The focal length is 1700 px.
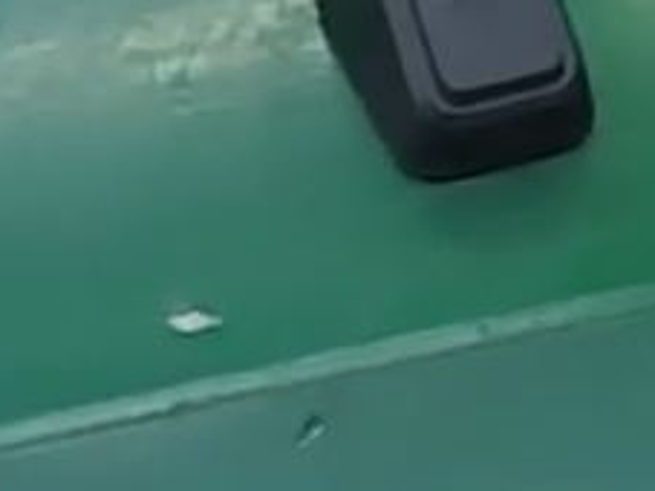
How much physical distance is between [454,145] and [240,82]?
0.158 feet

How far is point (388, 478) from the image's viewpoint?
303 mm

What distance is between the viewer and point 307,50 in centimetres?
35.1

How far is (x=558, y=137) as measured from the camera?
1.102 feet

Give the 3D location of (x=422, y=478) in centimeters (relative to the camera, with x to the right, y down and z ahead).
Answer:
(1.7, 4.1, 30.4)

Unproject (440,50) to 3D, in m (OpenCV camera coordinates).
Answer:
(0.021, -0.037, 0.324)

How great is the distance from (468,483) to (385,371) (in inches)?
0.99

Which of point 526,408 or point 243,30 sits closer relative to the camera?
point 526,408

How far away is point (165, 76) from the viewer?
34.9 cm

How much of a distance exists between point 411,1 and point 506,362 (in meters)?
0.071

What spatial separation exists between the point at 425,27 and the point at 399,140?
23 millimetres

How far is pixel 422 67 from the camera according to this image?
12.75 inches

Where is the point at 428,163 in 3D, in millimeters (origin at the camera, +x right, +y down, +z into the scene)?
(20, -16, 331)

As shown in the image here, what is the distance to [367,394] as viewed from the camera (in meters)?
0.305

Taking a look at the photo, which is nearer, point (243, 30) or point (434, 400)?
point (434, 400)

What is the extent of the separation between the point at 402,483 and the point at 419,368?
21 millimetres

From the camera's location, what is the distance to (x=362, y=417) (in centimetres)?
30.4

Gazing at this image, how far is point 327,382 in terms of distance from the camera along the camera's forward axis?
30.4 centimetres

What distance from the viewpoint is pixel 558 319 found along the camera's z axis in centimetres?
31.7
